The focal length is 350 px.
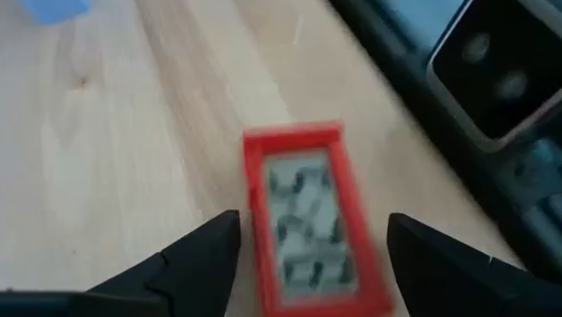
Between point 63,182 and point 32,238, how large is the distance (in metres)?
0.02

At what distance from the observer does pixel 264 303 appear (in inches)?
3.69

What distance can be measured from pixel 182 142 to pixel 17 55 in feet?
0.30

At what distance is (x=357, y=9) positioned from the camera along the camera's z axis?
181 millimetres

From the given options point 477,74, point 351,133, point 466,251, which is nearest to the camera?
point 466,251

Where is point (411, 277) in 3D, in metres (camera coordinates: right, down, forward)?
(0.034, 0.031, 0.088)

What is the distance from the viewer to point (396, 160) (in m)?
0.13

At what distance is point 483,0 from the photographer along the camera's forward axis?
110 millimetres

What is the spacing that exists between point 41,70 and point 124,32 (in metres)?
0.04

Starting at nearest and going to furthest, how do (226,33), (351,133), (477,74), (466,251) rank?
(466,251) → (477,74) → (351,133) → (226,33)

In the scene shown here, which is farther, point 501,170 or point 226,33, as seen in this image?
point 226,33

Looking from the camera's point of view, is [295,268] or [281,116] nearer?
[295,268]

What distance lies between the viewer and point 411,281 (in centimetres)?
8.8

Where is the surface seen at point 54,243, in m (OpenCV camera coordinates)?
(-0.072, 0.027, 0.108)

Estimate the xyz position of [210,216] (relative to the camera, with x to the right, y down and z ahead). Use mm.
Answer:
(-24, 20, 116)

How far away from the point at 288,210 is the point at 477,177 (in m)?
0.07

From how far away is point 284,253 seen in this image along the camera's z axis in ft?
0.32

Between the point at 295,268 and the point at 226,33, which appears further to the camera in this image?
the point at 226,33

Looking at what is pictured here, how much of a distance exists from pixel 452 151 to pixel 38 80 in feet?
0.57

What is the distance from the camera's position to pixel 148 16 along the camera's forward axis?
0.17 meters

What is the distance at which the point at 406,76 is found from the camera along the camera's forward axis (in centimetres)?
15.4

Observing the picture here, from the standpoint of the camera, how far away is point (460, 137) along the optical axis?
0.13m

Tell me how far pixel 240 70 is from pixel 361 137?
0.06m
